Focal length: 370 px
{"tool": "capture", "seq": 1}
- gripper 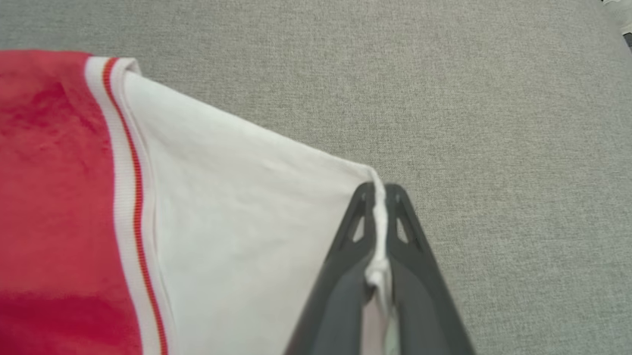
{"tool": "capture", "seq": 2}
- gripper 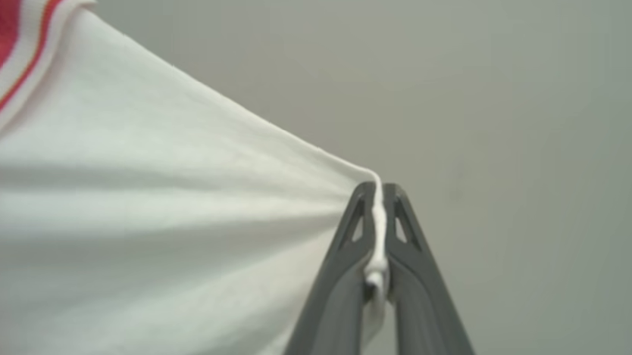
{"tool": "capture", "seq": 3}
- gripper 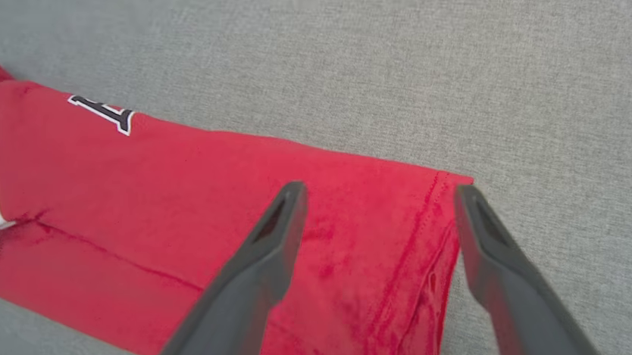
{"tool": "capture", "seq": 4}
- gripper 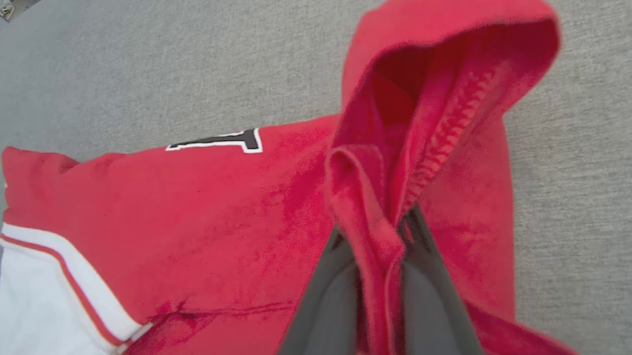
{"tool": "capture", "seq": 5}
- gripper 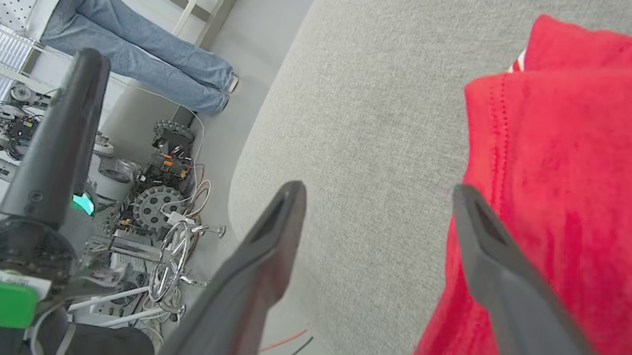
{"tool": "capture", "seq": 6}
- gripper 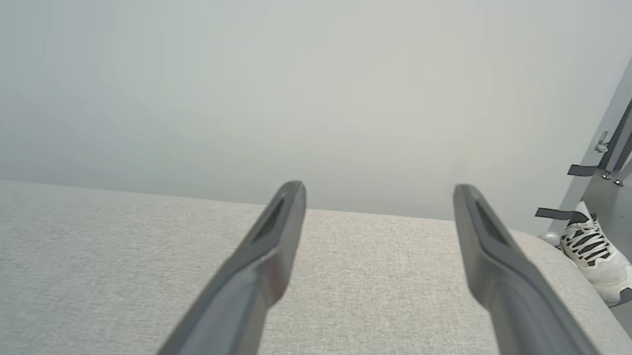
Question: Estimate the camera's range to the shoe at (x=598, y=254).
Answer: 650 mm

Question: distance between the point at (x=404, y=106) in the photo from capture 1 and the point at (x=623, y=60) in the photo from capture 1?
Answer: 181 mm

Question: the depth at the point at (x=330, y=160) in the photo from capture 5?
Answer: 310 mm

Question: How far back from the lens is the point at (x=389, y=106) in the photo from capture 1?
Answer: 208 mm

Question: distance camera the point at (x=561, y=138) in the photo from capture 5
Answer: 120 mm

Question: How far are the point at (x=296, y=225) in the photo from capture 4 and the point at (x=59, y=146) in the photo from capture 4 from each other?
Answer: 230 mm

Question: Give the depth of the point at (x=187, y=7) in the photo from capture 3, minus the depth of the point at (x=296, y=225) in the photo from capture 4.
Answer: 114 mm

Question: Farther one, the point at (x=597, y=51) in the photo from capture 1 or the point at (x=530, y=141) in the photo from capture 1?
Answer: The point at (x=597, y=51) in the photo from capture 1

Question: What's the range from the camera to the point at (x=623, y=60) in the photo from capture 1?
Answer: 238 mm

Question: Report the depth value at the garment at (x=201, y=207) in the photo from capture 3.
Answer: 227 mm

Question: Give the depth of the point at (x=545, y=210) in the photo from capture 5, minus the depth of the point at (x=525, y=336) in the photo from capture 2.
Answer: -275 mm

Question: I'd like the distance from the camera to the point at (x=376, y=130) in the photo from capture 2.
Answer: 359 mm

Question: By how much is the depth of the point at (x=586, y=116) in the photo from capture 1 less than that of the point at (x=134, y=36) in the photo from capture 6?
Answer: 307 mm

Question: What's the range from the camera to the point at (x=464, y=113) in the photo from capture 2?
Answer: 326 mm

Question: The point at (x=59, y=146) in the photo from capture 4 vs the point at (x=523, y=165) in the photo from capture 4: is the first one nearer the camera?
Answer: No

